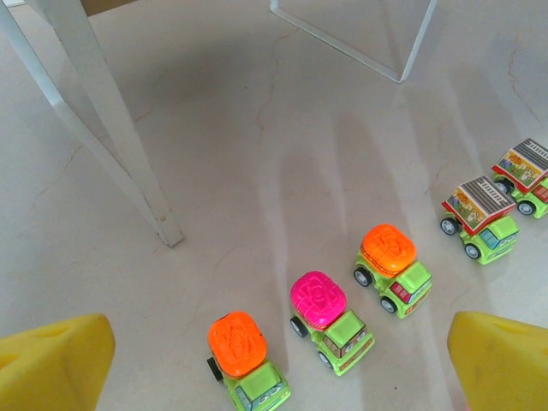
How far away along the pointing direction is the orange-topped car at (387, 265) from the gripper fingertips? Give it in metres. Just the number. 0.091
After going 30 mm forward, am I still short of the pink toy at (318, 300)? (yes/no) Yes
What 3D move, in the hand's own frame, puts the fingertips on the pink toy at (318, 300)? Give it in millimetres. 22 right, then 52 down, then 71 forward
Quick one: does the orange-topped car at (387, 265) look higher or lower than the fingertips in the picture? Higher
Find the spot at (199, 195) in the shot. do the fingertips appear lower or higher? Lower
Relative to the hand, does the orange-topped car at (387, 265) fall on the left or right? right
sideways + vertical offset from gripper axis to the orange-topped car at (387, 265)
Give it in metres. 0.063 right, then 0.043 down
